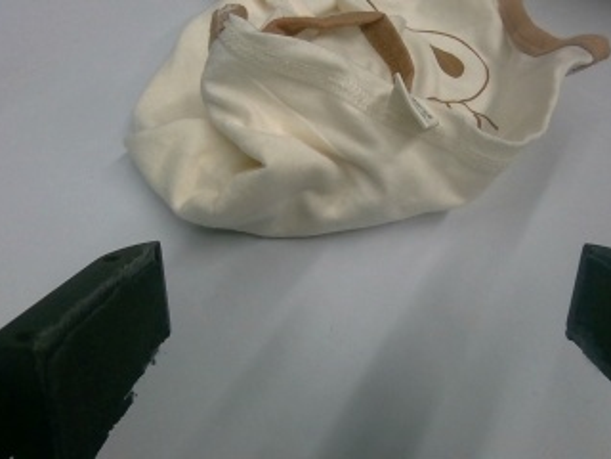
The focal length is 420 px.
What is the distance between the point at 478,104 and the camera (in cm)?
20.1

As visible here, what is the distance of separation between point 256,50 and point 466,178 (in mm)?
85

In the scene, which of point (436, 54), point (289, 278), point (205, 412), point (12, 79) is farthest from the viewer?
point (436, 54)

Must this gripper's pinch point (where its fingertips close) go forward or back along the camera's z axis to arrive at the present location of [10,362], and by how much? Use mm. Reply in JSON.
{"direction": "back", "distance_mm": 62}

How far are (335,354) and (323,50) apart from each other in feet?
0.32

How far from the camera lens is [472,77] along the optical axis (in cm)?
21.2

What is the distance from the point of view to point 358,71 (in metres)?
0.13

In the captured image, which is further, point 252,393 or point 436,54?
point 436,54

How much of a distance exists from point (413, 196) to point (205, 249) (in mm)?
78

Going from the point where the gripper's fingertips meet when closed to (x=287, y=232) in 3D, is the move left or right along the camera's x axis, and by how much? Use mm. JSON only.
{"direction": "left", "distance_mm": 23}

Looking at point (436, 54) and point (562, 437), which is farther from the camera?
point (436, 54)

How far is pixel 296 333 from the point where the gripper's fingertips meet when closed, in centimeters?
4.3

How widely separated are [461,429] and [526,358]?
36mm

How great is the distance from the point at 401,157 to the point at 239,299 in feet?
0.24

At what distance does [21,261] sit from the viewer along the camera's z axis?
0.482 ft

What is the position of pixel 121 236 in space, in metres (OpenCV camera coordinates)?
(-0.067, 0.002, 0.154)

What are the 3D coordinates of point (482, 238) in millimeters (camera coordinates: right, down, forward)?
(72, 3, 164)

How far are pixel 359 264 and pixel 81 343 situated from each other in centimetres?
10.9

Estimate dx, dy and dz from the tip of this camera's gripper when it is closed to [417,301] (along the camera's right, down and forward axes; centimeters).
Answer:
(2.4, 1.8, 3.5)

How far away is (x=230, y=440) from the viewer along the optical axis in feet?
0.40

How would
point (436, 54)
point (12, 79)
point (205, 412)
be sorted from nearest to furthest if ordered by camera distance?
point (205, 412) → point (12, 79) → point (436, 54)

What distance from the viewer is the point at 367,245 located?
0.16 meters

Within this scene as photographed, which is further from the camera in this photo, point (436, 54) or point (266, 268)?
point (436, 54)

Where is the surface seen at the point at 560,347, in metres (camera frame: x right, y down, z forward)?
(0.091, 0.042, 0.142)

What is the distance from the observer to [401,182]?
5.71 inches

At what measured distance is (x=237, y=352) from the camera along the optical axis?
135 millimetres

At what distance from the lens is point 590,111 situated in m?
0.21
